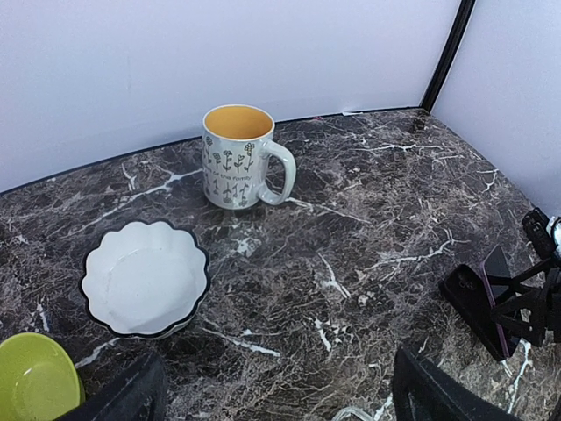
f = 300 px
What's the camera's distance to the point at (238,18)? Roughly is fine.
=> It's about 42 cm away.
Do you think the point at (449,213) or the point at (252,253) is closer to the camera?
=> Closer: the point at (252,253)
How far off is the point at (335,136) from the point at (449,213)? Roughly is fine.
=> It comes to 27 cm.
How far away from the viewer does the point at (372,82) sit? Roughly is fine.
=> The point at (372,82) sits about 67 cm away.
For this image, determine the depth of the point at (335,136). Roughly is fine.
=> 59 cm from the camera.
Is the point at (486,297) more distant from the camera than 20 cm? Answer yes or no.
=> yes
